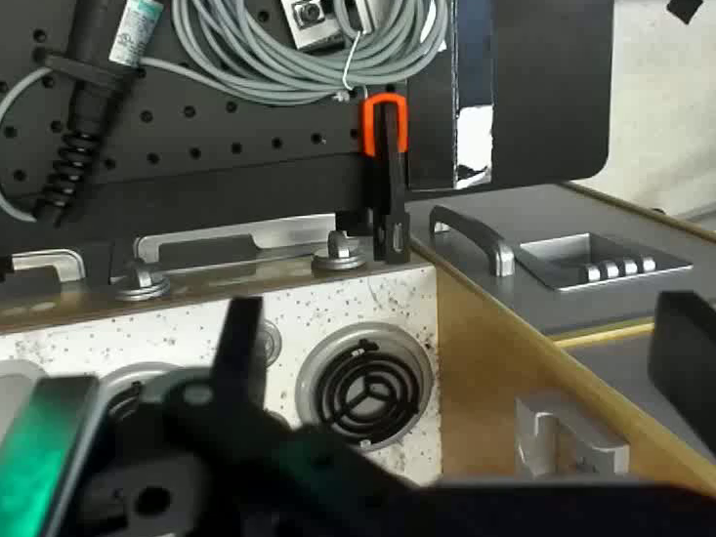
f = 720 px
[request] Point (234, 258) further away than point (84, 214)? Reply YES or NO.
[reply] YES
[request] Length of the straight line joining point (651, 163) and point (234, 258)? Roughly is fine. Say it as you would aloud.
[reply] ninety-one centimetres
[request] Depth estimate for point (184, 322), please. Roughly is fine. Say it as you would aloud.
[reply] sixty-three centimetres
[request] What distance is point (602, 512) from the camera at? Roughly is fine. Say it as you would aloud.
[reply] nine centimetres
[request] How much distance separates the camera from point (651, 163)? Roughly is fine. Say it as you would aloud.
[reply] one hundred thirty-one centimetres
[request] closest to cam between point (603, 245) and point (618, 185)?
[reply] point (603, 245)
[request] What's the distance between point (84, 214) and point (602, 512)? Roughly is fine. Say it as you would aloud.
[reply] forty centimetres
